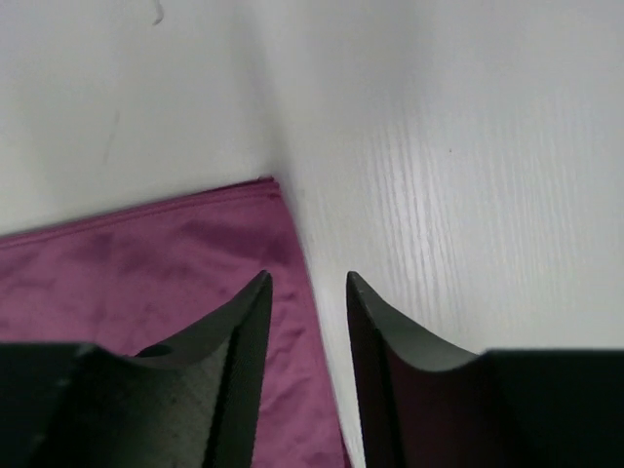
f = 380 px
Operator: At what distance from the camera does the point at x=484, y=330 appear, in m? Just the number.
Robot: 0.243
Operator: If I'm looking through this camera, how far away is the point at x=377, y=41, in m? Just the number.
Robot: 0.198
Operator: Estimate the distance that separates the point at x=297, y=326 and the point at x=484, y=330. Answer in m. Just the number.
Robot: 0.119
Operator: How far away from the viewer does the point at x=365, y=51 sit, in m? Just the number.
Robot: 0.199
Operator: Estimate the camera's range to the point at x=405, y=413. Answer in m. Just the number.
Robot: 0.057
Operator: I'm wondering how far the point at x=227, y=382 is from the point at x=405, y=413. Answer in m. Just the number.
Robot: 0.037
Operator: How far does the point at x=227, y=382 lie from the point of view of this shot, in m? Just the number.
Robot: 0.077
